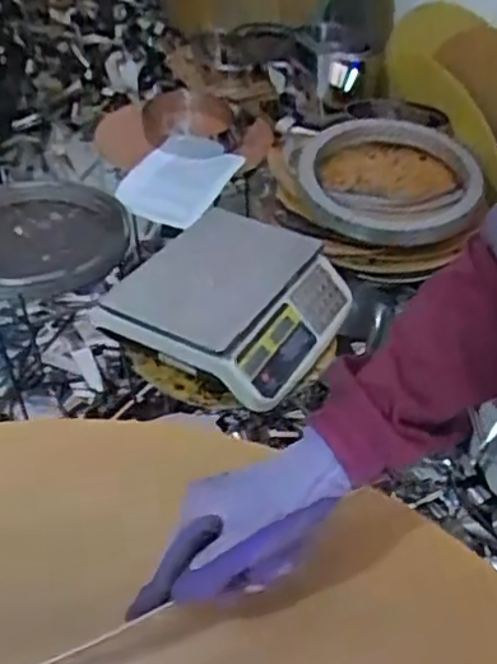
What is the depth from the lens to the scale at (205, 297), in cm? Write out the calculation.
Edge pixels: (152, 255), (326, 349)
Actual span across the line of sight: about 33.8 cm
Apparent span = sqrt((326 - 152)^2 + (349 - 255)^2) = 198 px
Focal length: about 730 px
Depth = focal length * actual span / apparent span = 730 * 33.8 / 198 = 124.6 cm
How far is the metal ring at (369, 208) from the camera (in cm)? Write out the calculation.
Edge pixels: (297, 180), (484, 180)
Actual span across the line of sight: about 37.3 cm
Apparent span = 484 - 297 = 187 px
Depth = focal length * actual span / apparent span = 730 * 37.3 / 187 = 145.6 cm
